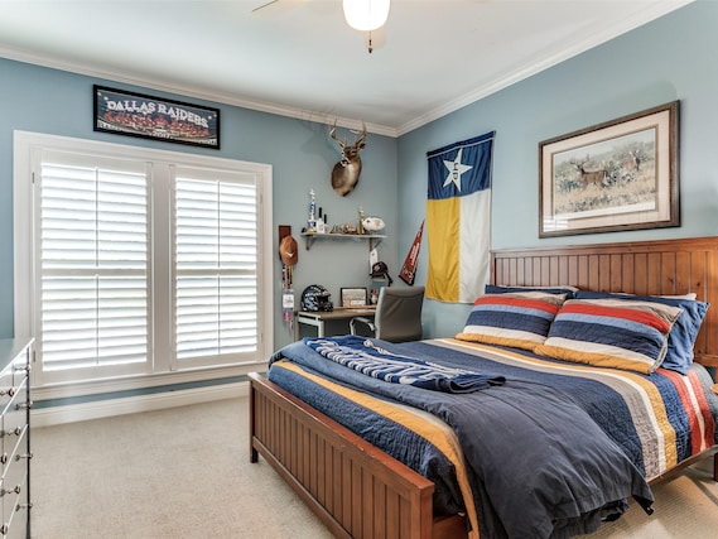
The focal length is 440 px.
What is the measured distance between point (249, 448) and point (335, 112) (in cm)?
333

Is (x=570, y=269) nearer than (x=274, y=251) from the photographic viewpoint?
Yes

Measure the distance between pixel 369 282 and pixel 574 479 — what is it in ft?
12.4

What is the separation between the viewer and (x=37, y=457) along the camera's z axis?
288 cm

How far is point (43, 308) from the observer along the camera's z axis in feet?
11.2

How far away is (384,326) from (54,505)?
253 centimetres

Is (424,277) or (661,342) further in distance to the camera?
(424,277)

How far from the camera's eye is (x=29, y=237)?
11.0 feet

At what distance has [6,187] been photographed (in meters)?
3.32

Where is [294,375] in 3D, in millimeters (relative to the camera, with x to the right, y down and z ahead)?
(-349, 577, 2384)

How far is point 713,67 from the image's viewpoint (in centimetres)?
243

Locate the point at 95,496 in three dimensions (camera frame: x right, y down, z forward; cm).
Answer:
(-141, 122, 238)

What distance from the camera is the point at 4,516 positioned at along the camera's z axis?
1459 millimetres

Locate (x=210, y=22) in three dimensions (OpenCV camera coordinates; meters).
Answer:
(-0.98, -1.64, 2.92)

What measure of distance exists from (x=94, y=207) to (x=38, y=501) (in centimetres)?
215

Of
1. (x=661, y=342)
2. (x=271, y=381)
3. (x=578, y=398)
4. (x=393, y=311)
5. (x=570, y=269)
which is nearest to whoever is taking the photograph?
(x=578, y=398)

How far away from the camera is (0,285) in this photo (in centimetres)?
330

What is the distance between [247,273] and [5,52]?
8.01ft

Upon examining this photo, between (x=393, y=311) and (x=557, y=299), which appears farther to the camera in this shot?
(x=393, y=311)

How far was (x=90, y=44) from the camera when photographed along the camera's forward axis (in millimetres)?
3244

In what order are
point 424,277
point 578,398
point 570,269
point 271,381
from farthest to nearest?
point 424,277 → point 570,269 → point 271,381 → point 578,398

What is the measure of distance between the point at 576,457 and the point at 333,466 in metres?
0.95

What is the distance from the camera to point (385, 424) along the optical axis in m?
1.62
